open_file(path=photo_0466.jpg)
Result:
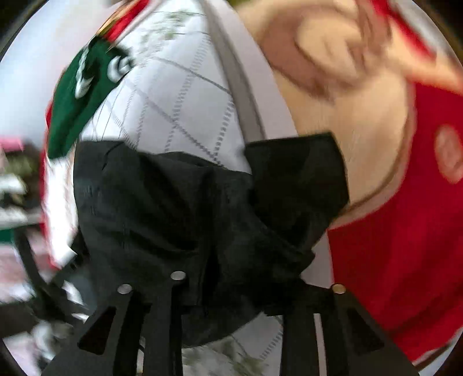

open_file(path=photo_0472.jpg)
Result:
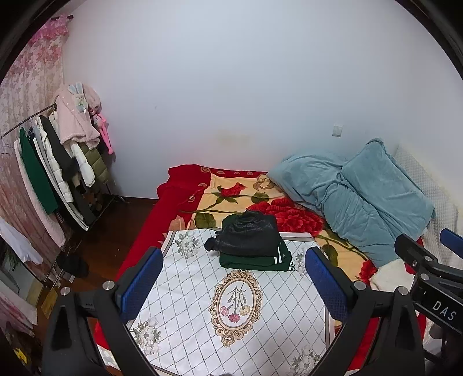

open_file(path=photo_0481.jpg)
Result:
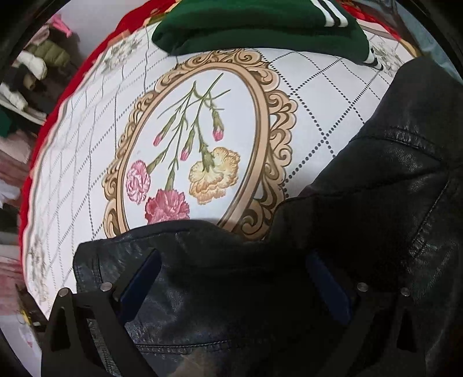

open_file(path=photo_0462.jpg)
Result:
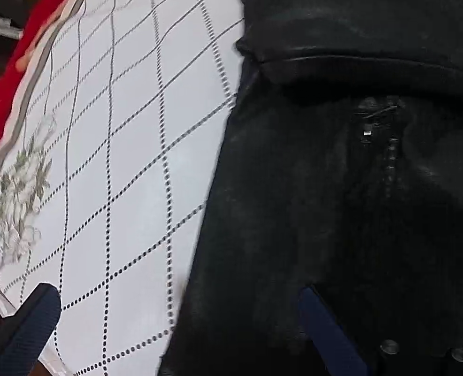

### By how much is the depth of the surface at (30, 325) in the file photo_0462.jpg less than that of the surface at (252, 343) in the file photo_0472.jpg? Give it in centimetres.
40.3 centimetres

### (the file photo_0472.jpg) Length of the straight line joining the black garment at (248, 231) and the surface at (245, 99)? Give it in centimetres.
Roughly 84.1 centimetres

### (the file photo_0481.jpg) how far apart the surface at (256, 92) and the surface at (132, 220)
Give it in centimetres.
Roughly 22.4 centimetres

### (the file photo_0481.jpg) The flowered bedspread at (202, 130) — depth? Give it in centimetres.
Roughly 19.8 centimetres

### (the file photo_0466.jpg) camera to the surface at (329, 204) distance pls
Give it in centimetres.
Roughly 10.7 centimetres

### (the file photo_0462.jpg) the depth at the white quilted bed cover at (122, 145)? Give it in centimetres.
Roughly 22.6 centimetres

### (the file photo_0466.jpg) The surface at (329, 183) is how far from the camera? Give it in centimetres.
Roughly 10.6 centimetres

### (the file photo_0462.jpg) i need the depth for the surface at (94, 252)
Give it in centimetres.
Roughly 20.6 centimetres

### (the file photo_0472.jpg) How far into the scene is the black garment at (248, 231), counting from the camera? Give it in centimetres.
Roughly 80.6 centimetres

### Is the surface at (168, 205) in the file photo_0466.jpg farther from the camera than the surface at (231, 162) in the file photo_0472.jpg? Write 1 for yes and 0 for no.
0

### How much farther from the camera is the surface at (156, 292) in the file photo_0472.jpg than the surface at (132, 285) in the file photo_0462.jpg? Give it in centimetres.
42.5 centimetres

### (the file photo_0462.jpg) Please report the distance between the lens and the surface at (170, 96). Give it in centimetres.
Roughly 21.9 centimetres

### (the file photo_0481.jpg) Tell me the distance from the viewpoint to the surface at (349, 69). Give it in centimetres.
Roughly 18.8 centimetres

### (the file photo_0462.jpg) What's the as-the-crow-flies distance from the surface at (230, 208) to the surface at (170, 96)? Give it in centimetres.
Roughly 11.6 centimetres

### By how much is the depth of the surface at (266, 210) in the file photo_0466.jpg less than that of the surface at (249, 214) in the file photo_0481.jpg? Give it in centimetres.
5.8 centimetres

